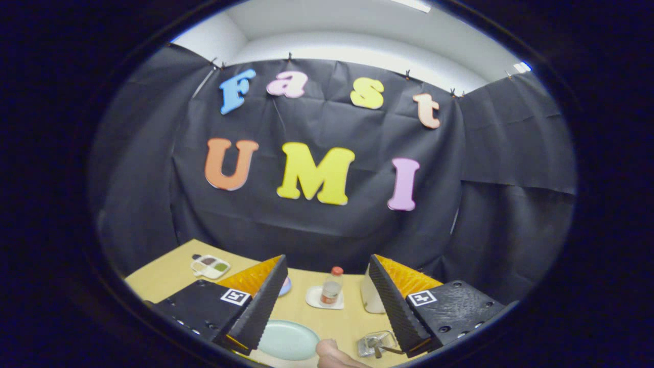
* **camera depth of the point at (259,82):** 740 mm.
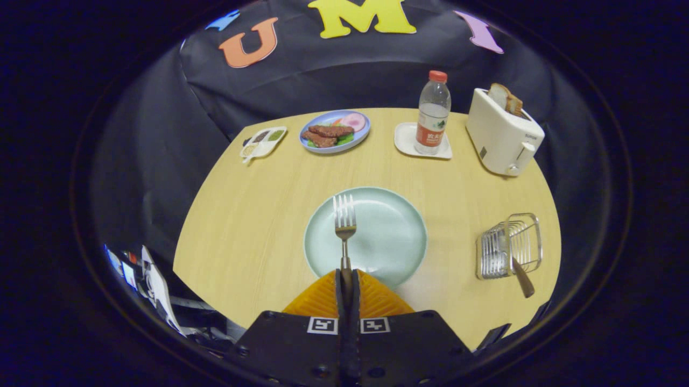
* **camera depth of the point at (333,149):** 406 mm.
